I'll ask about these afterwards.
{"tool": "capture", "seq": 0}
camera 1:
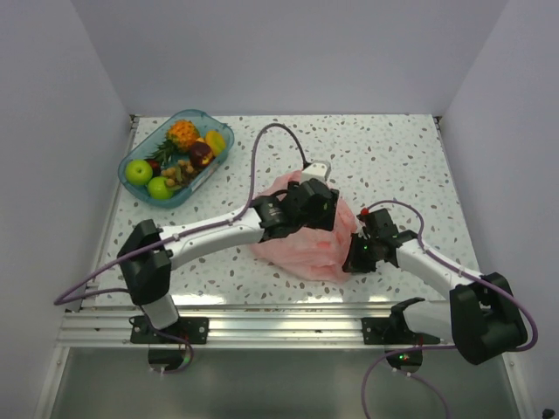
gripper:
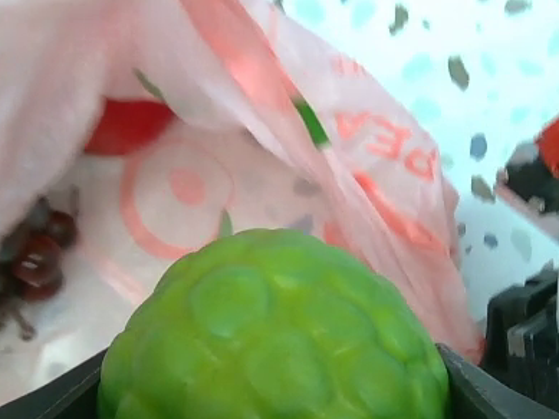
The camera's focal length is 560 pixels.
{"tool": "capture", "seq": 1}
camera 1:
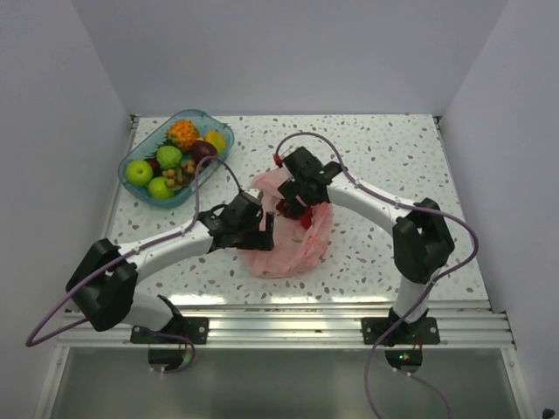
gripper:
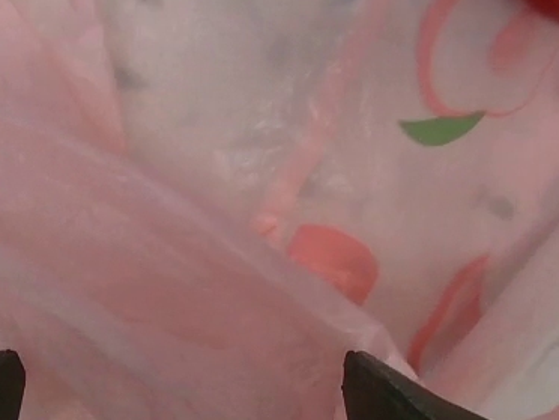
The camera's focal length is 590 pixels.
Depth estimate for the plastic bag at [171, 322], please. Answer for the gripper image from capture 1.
7 inches
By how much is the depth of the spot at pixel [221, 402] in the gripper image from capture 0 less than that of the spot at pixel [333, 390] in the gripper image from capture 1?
5 inches
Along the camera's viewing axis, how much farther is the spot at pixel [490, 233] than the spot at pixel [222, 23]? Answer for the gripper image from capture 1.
2 inches
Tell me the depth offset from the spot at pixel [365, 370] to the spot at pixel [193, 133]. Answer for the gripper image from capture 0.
8 inches
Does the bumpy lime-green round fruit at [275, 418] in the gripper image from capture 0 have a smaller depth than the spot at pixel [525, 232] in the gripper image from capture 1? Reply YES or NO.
YES
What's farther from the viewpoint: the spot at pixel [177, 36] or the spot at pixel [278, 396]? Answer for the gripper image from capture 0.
The spot at pixel [177, 36]
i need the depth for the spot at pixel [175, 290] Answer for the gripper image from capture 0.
4 inches
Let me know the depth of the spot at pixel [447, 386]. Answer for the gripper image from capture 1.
10 inches
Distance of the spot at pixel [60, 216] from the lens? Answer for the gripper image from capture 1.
7 inches
